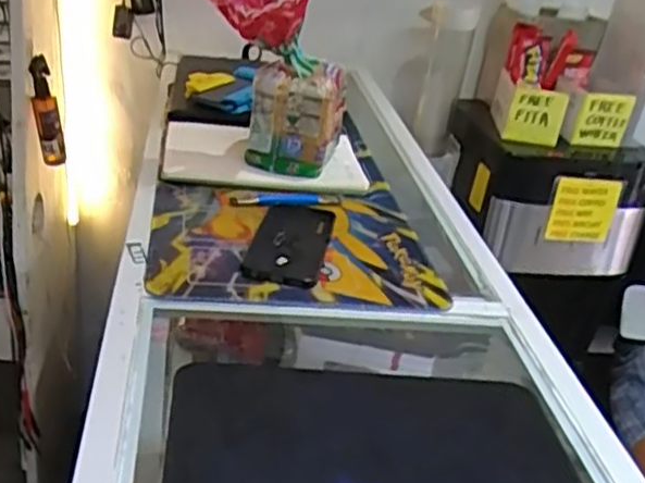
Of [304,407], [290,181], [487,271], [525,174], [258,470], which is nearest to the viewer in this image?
[258,470]

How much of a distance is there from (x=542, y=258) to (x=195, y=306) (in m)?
0.877

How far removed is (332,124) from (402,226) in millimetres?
151

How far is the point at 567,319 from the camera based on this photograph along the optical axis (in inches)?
59.98

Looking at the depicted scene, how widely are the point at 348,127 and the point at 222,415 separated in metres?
0.638

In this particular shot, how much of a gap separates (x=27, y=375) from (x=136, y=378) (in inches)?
26.99

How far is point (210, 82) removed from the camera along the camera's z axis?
3.572ft

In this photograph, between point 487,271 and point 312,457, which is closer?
point 312,457

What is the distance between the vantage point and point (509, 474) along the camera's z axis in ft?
1.730

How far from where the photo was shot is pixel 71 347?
1.360 metres

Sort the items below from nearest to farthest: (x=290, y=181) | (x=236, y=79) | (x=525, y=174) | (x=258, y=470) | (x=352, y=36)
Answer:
(x=258, y=470), (x=290, y=181), (x=236, y=79), (x=525, y=174), (x=352, y=36)

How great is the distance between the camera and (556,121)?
128.2 centimetres

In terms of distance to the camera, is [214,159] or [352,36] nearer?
[214,159]

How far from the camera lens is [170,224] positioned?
788mm

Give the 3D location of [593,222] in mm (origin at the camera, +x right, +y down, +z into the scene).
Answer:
(459, -31, 1316)

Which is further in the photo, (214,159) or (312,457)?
(214,159)

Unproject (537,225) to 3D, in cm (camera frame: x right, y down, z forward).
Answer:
(37.9, -2.7, 135.8)

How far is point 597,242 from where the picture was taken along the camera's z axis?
135.5 cm

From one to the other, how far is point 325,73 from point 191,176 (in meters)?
0.199

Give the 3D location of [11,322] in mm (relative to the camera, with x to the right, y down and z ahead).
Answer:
(-477, 124, 1101)

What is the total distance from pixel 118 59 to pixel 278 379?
961 millimetres

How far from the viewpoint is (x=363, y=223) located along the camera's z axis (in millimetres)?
853

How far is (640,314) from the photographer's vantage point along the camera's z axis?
1538mm
